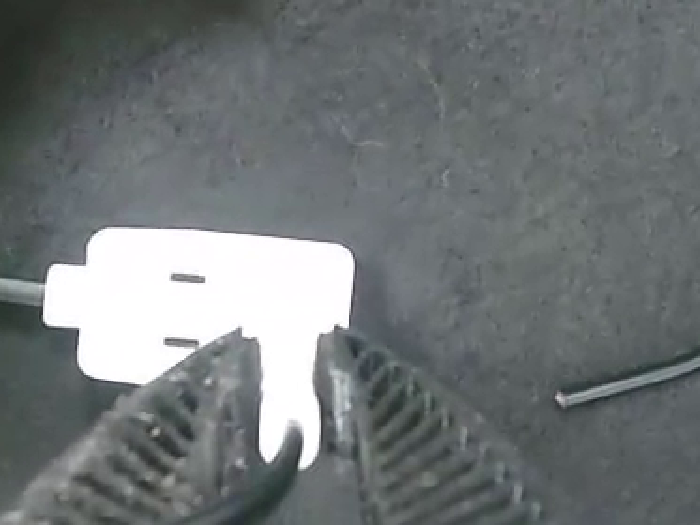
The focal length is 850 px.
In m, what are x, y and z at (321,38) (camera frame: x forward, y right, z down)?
(0.180, -0.006, -0.048)

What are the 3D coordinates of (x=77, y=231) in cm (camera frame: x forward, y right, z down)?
(17.3, -5.5, -0.6)

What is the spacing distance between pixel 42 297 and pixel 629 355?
0.13 m

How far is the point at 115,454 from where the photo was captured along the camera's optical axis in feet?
0.34

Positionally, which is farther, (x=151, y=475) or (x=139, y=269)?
(x=139, y=269)

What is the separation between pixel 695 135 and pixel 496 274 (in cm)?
5.6

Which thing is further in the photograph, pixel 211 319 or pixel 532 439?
pixel 532 439

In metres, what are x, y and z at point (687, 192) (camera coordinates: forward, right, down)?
(0.192, 0.076, -0.016)

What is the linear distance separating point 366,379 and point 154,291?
5.4 centimetres

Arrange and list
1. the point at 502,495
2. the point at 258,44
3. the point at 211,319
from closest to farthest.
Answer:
1. the point at 502,495
2. the point at 211,319
3. the point at 258,44

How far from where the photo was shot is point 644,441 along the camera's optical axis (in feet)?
0.63

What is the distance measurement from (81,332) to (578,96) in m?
0.12

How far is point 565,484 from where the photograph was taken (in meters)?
0.19

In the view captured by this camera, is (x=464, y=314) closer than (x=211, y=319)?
No

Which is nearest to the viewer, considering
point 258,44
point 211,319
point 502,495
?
point 502,495

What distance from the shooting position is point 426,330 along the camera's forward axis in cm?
18.4

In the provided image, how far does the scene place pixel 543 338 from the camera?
187mm

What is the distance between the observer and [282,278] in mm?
156

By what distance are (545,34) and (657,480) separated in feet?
0.34

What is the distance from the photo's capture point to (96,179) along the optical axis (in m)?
0.17

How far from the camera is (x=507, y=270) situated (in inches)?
7.32

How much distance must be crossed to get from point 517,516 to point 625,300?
4.22 inches

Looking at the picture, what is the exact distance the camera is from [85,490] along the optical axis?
97 millimetres
